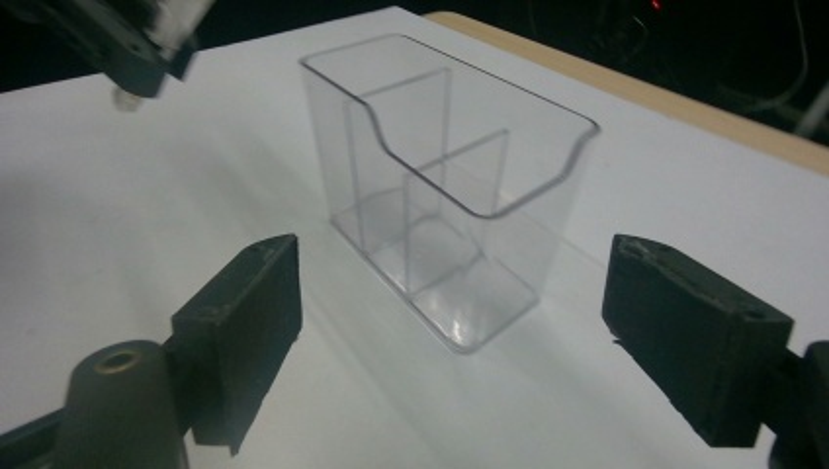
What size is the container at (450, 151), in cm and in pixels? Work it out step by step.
Real span: about 13.2 cm
Edge pixels: (317, 142), (554, 248)
Span in the image = sqrt((554 - 317)^2 + (248 - 142)^2) = 260 px
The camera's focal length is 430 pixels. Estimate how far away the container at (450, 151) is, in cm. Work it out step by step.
Depth = focal length * real span / span in the image = 430 * 13.2 / 260 = 21.8 cm
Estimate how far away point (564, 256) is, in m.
0.251
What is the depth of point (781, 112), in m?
1.144
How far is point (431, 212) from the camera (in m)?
0.164
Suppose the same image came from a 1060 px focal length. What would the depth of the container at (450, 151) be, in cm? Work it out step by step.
Depth = focal length * real span / span in the image = 1060 * 13.2 / 260 = 53.8 cm
